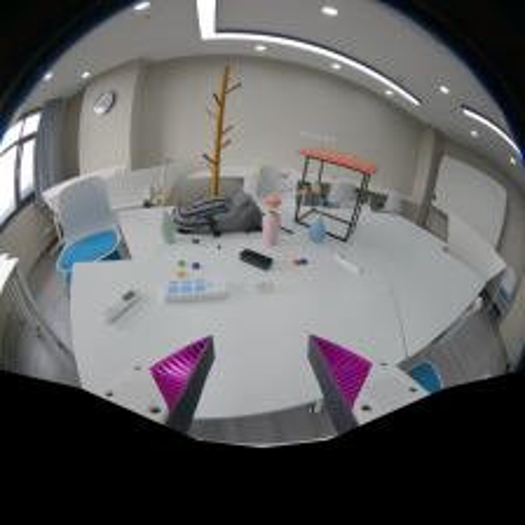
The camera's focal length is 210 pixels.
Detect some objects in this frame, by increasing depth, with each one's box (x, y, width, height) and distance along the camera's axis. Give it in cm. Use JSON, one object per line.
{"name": "white remote control", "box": [101, 288, 40, 35], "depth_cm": 50.2}
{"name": "white remote control", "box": [164, 279, 63, 23], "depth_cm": 62.7}
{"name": "green vase", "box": [162, 211, 14, 33], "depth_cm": 84.8}
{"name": "pink vase", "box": [262, 211, 19, 35], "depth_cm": 91.6}
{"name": "gray backpack", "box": [173, 190, 89, 47], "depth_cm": 100.1}
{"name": "blue vase", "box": [309, 216, 17, 28], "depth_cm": 103.1}
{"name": "blue and white chair", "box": [328, 180, 28, 29], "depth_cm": 272.5}
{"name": "blue and white chair", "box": [375, 192, 28, 21], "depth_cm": 303.7}

